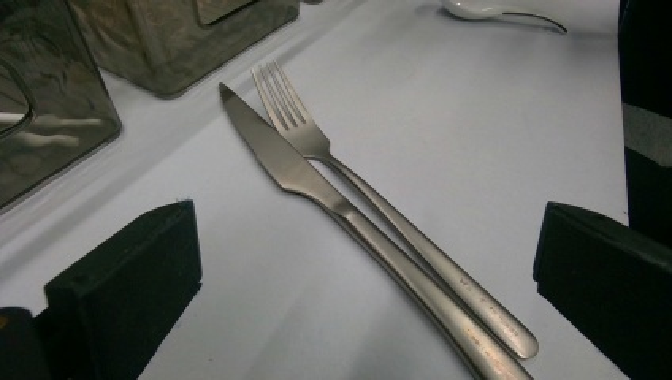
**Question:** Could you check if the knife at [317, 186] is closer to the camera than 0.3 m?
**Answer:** Yes.

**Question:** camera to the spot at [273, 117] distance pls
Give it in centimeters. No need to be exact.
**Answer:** 21 cm.

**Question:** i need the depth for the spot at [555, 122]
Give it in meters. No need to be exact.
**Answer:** 0.24 m.

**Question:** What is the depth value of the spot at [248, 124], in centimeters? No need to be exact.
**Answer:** 20 cm.

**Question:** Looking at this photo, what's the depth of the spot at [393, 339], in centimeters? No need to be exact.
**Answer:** 14 cm.

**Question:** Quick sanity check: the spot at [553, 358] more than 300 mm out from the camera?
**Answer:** No.

